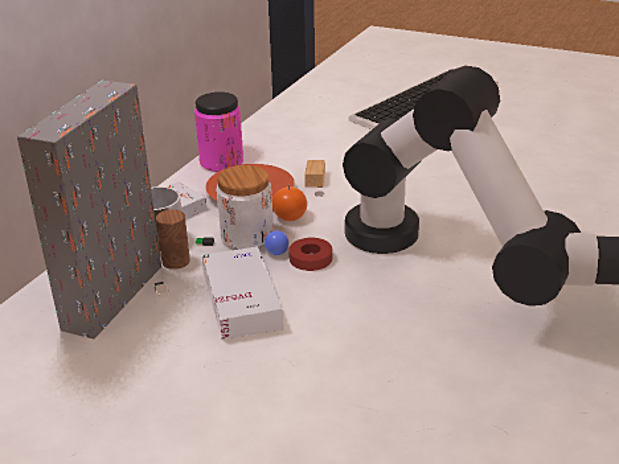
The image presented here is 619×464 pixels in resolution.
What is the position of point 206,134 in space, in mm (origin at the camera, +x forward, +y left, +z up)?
(1619, 193, 183)

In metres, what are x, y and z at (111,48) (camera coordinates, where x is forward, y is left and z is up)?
(1.915, 0.440, 0.409)

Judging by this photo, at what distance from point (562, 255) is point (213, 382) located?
487mm

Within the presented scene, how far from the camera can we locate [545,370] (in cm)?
115.2

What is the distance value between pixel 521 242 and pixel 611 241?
12.3 cm

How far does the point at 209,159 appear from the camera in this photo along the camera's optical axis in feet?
5.400

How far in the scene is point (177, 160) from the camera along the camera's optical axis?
2253mm

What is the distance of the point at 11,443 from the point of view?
41.38 inches

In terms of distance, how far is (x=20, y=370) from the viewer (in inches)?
46.04

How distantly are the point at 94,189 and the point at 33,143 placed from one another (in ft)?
0.381

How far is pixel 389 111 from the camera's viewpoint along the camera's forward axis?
1.843m

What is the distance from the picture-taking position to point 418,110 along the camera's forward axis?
4.088 ft

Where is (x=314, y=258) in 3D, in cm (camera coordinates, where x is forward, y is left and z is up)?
(136.1, -0.7, -4.2)

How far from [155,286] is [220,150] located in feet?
1.296

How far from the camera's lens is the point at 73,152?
1103 millimetres

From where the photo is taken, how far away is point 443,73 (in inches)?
79.50
